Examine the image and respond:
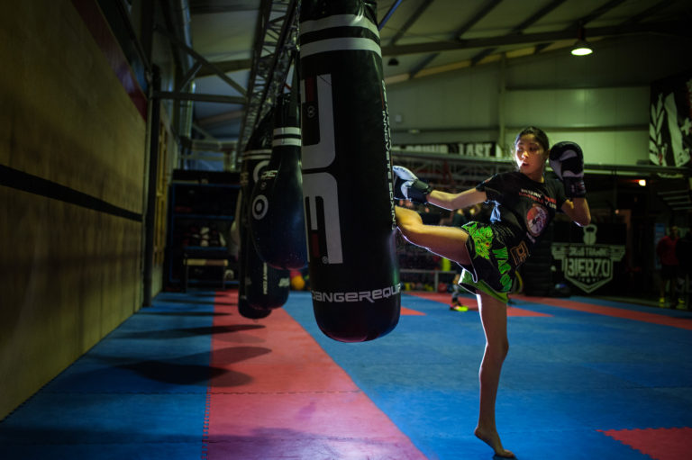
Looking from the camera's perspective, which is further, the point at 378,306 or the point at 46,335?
the point at 46,335

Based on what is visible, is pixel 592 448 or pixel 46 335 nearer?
pixel 592 448

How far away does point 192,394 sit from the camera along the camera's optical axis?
3.50 meters

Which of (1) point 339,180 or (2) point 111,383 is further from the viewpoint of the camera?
(2) point 111,383

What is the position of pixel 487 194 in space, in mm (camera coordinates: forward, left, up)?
(2719, -710, 177)

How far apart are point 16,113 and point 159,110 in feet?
18.1

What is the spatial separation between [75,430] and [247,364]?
1.87m

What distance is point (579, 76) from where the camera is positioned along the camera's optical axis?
17.0 meters

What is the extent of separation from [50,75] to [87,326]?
2.36 meters

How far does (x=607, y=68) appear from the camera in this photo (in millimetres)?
16703

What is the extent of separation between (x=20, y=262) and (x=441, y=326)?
5291 millimetres

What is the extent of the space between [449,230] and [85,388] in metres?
2.68

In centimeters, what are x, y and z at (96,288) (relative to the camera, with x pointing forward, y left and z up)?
(512, 236, -56)

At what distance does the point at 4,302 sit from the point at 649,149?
1735 cm

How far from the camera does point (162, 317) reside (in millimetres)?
7375

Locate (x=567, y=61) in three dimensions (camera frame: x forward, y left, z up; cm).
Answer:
(1702, -697, 531)

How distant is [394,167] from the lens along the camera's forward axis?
8.17ft

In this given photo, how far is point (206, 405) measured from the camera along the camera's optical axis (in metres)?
3.25

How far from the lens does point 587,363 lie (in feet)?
16.1

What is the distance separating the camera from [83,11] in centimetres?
412

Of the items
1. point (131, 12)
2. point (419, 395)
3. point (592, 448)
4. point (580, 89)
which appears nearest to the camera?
point (592, 448)

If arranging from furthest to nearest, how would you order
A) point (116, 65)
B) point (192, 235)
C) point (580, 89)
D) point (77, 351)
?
point (580, 89), point (192, 235), point (116, 65), point (77, 351)

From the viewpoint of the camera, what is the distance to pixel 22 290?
3193mm
